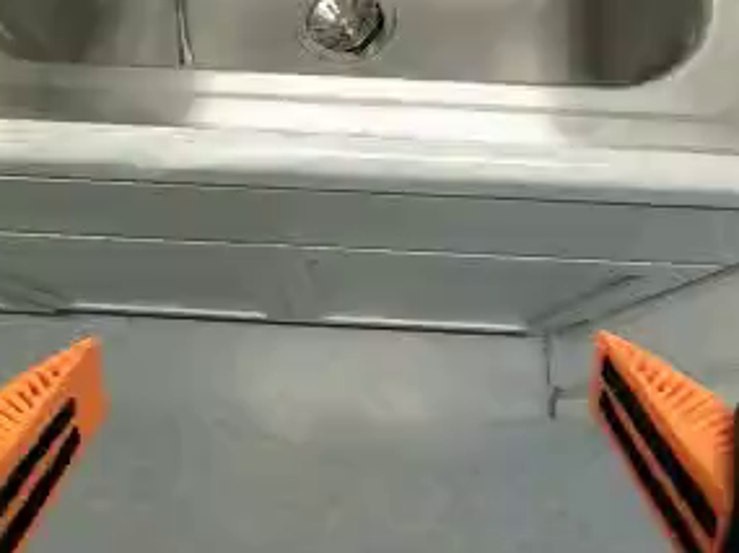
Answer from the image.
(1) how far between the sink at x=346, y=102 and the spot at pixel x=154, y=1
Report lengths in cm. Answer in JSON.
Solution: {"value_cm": 37.5}
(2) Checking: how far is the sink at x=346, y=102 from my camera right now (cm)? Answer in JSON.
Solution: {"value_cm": 39.8}
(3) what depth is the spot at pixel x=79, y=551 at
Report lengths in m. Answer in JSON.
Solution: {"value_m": 1.133}
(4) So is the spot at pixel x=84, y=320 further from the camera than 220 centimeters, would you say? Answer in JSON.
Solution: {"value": false}
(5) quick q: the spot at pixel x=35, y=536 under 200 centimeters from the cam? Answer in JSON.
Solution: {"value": true}
